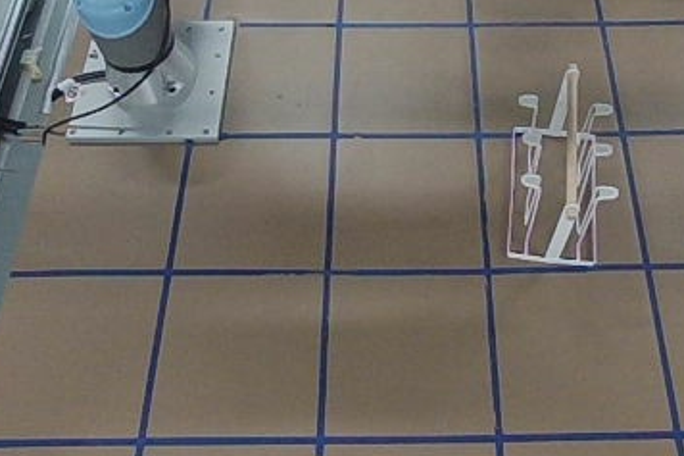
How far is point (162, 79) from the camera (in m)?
1.163
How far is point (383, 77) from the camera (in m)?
1.240
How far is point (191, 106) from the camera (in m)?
1.195
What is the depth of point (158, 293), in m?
1.048
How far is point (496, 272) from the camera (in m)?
1.057
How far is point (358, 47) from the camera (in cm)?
127.1
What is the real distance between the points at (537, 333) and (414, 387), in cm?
19.1
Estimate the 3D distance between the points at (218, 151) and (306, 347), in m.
0.368
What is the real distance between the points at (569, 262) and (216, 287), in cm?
52.9
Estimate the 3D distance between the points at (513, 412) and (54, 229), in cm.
74.1
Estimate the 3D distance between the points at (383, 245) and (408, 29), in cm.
42.8
